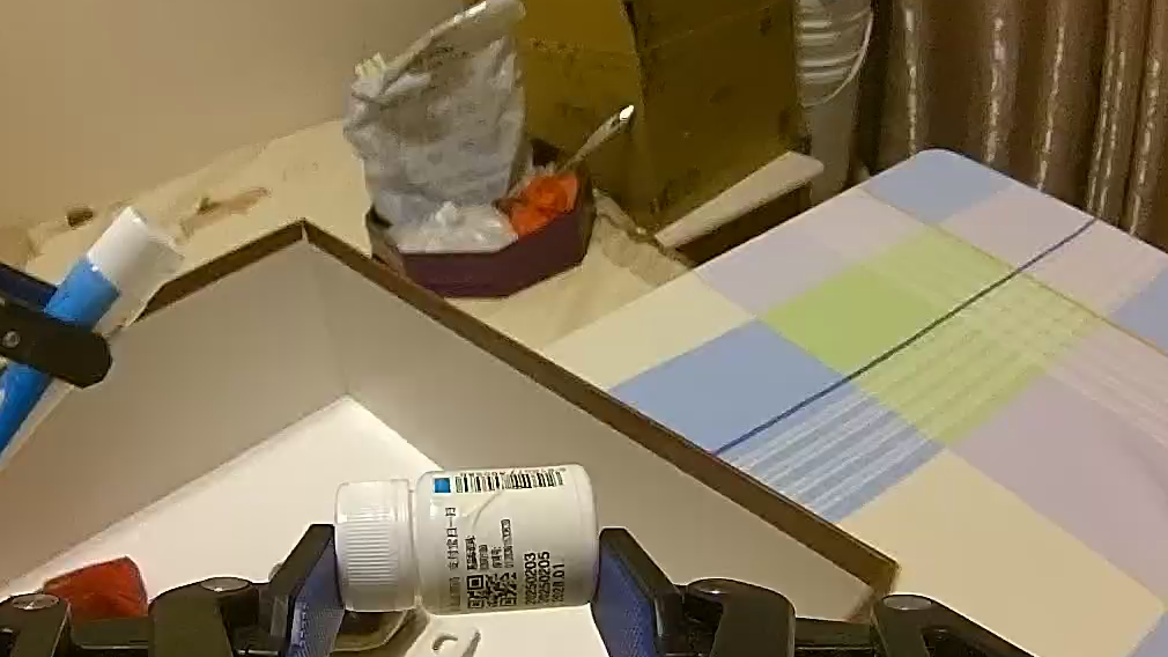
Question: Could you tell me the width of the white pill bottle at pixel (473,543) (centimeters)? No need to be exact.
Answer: 2 cm

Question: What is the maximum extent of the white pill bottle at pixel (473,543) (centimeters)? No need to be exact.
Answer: 4 cm

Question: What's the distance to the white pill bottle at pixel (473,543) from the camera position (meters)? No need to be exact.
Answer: 0.12 m

